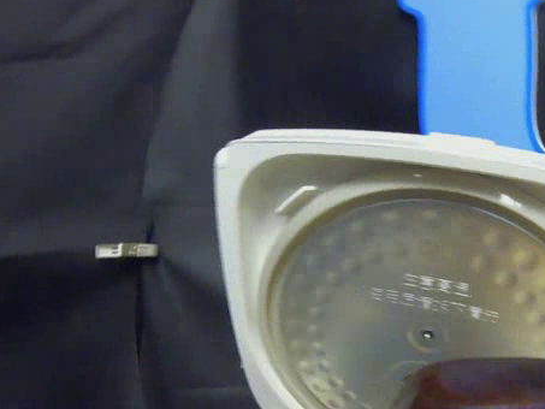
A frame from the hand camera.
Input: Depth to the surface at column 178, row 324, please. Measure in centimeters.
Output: 60.9 cm
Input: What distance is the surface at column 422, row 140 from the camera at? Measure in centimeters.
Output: 15.7 cm
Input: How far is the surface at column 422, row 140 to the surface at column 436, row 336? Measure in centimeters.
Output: 10.6 cm
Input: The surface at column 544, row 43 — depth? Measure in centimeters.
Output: 23.3 cm
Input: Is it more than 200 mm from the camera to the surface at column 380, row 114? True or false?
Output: True
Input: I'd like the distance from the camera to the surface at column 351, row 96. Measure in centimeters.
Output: 41.7 cm
